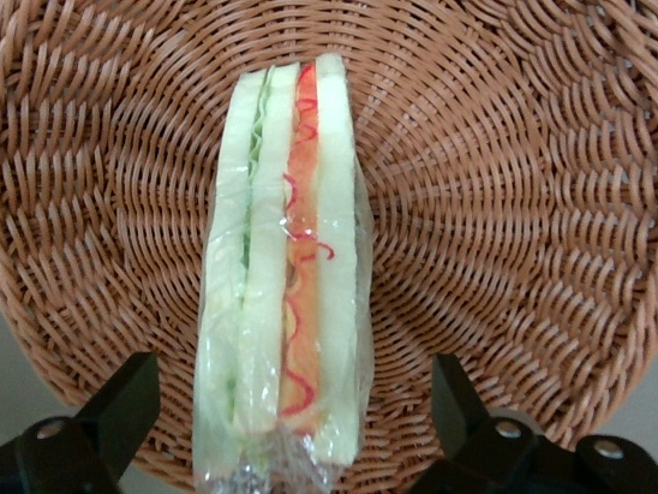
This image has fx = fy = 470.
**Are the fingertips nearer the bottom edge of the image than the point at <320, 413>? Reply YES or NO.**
NO.

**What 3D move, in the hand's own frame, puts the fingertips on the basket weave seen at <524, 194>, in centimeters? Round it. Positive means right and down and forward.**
(10, -5, 6)

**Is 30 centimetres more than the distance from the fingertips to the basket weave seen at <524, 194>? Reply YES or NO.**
YES.

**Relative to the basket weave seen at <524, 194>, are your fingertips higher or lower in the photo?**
Lower.

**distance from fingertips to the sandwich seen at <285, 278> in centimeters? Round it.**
4

